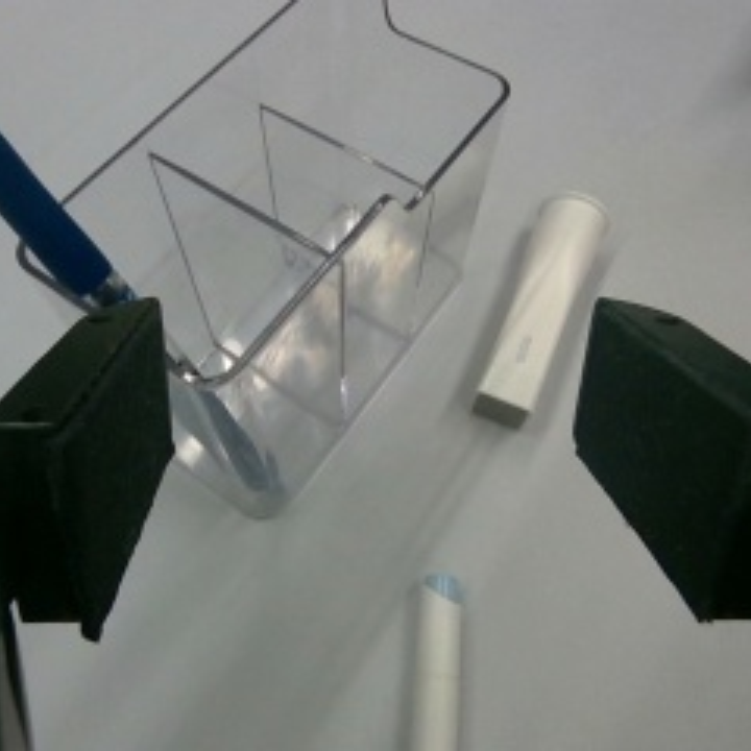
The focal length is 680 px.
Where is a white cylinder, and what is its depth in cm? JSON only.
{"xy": [574, 223], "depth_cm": 24.3}
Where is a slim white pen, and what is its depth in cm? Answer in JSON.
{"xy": [436, 680], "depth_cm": 18.7}
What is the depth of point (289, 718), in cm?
19.3
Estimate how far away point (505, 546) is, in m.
0.214
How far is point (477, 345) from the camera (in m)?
0.249
